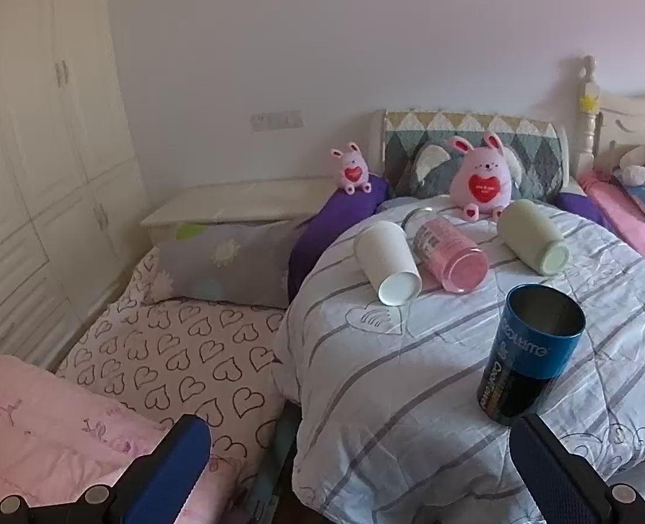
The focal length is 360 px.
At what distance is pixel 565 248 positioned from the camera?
41.4 cm

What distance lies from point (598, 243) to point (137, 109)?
217.7cm

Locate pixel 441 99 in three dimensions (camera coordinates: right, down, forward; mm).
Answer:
(462, -678, 1319)

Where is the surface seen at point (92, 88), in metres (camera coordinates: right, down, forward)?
(-1.265, -0.990, 1.523)

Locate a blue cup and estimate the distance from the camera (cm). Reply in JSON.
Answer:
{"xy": [533, 355], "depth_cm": 21.9}

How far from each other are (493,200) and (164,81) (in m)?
1.782

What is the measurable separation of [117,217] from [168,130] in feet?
1.838

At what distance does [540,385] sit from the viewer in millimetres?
227

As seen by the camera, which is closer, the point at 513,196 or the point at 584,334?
the point at 584,334

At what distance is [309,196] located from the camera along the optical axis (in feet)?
4.988

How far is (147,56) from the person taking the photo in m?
1.576

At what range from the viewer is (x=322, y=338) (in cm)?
40.4

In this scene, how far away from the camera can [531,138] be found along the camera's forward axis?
1.119 metres

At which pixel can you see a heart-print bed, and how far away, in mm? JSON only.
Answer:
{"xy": [178, 355], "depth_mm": 1050}

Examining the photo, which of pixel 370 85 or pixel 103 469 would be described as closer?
pixel 103 469

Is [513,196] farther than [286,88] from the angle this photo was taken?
No

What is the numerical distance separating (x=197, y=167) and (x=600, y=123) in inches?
76.45

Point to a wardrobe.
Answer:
(2, 132)

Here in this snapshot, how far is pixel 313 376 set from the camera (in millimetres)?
393

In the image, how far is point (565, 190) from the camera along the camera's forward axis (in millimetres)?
1069
